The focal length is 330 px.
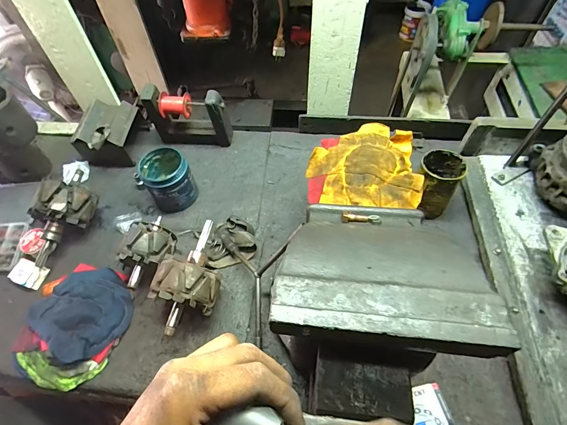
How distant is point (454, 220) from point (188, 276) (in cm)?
51.5

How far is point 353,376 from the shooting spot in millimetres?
360

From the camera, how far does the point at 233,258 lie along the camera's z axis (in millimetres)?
617

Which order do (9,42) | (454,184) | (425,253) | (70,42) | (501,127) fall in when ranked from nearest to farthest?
(425,253)
(454,184)
(501,127)
(70,42)
(9,42)

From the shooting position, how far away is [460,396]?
19.04 inches

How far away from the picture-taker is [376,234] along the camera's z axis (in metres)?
0.359

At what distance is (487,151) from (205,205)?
1.943ft

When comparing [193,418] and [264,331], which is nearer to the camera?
[193,418]

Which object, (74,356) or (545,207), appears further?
(545,207)

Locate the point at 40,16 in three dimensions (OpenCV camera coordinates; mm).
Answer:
(-561, -453, 728)

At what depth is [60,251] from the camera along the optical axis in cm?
63.5

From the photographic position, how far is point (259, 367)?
202 millimetres

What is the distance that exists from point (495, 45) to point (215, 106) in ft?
3.182

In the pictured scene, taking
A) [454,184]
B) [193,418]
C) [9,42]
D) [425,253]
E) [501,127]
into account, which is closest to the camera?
[193,418]

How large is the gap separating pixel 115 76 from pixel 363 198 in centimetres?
228.4

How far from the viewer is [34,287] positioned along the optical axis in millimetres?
597

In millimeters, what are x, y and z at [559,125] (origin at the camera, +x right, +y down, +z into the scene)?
(525, -165, 655)

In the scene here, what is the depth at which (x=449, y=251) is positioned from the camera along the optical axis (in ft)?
1.103

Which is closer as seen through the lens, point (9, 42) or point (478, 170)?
point (478, 170)

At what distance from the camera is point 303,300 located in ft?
0.948

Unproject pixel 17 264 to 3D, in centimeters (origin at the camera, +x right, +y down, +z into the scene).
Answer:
(-51.5, 10.0, 60.9)

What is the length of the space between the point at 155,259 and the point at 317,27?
0.574 m

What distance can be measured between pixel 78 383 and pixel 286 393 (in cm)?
47.0
